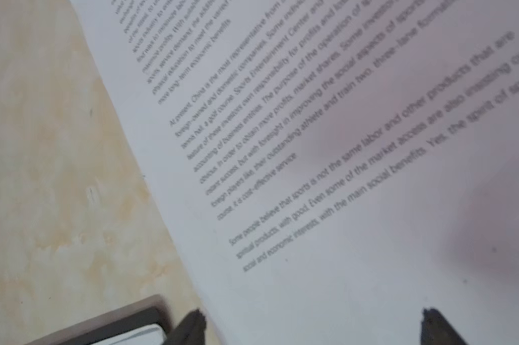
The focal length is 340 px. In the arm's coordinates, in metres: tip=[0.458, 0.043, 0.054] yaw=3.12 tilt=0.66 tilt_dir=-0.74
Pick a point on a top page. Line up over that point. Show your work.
Top page: pixel (457, 96)
Spot straight below the gripper: (357, 273)
Gap right in the picture ~ 0.035 m
Gap up in the picture ~ 0.061 m
Picture right, in the arm's axes = (cos(yaw), sin(yaw)) = (cos(3.12), sin(3.12)) = (-1.000, 0.022)
Picture up, in the arm's axes = (-sin(yaw), cos(yaw)) = (-0.022, -1.000)
Move = gap right * picture right + gap up * picture up = 0.035 * (-1.000, 0.022) + 0.061 * (-0.022, -1.000) = (-0.036, -0.060) m
Target = tip + move = (0.458, 0.043) + (-0.036, -0.060) = (0.422, -0.017) m
Distance to move = sqrt((-0.036)**2 + (-0.060)**2) = 0.070 m
Lined up to begin with (within 0.02 m)? 0.070 >= 0.02, so no
